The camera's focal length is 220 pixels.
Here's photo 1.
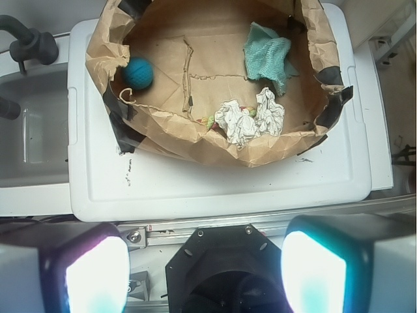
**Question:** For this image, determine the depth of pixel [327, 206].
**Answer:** Depth: 0.296 metres.

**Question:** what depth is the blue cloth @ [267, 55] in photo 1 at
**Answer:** It's about 0.272 metres away.

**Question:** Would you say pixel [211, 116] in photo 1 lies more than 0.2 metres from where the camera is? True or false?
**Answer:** True

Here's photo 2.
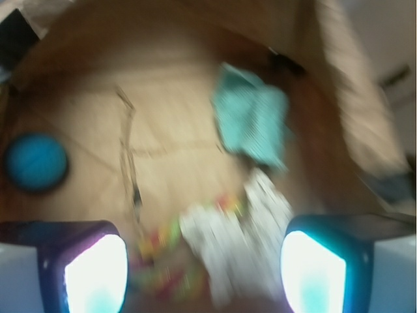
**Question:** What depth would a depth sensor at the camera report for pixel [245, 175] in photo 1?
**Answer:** That's 0.296 metres.

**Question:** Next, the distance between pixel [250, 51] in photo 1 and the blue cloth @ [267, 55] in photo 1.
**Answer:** ~0.029 metres

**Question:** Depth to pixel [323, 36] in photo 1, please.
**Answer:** I'd estimate 0.193 metres.

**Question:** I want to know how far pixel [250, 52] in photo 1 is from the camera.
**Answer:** Estimated at 0.289 metres.

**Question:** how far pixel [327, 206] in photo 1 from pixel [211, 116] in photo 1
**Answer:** Close to 0.209 metres.

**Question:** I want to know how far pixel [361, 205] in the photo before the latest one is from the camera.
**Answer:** Approximately 0.295 metres.

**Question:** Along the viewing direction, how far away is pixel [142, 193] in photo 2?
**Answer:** The depth is 0.179 metres.

